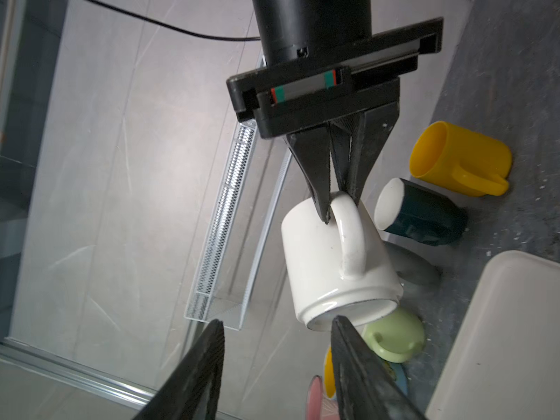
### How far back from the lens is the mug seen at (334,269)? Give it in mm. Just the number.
160

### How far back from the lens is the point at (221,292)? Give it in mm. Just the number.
662

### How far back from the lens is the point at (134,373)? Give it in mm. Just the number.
704

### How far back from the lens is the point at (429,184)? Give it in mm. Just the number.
482

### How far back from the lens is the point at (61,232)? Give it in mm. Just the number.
646

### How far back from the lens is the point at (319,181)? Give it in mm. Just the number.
139

